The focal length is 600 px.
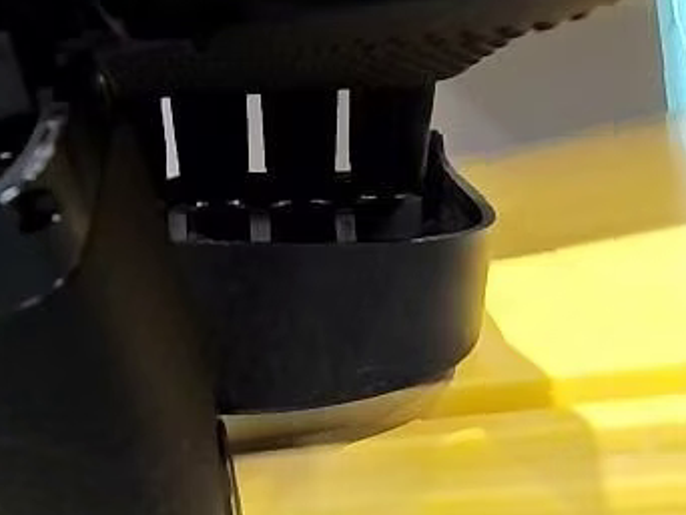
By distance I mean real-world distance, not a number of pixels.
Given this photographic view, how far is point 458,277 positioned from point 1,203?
0.066 meters

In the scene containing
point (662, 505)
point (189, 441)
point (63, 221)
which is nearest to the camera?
point (63, 221)

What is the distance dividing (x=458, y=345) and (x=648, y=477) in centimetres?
3.5

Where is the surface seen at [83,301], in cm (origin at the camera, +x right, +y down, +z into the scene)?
(-2.6, 0.4, 5.7)

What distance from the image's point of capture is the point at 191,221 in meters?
0.090

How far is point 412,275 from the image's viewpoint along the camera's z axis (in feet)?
0.296

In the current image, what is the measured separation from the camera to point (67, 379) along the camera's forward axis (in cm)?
6.0

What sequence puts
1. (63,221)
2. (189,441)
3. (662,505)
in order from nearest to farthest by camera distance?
(63,221), (189,441), (662,505)

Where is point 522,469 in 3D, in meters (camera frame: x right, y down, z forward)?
(0.028, 0.034, 0.104)

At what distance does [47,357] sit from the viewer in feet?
0.189

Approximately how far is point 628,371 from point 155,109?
0.079 meters

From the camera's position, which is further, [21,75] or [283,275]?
[283,275]

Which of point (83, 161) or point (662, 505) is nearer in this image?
point (83, 161)

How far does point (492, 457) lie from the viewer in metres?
0.104

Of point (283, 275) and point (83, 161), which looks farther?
point (283, 275)

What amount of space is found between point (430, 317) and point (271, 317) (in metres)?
0.025

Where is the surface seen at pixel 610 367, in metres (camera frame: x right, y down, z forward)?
(0.040, 0.017, 0.102)

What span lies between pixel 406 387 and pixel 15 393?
0.190 feet

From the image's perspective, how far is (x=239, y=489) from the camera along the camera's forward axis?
0.324ft

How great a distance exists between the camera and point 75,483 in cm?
6.6

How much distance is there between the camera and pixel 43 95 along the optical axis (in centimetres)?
5.6

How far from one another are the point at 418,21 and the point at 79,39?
0.036 meters

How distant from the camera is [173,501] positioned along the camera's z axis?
0.074 m
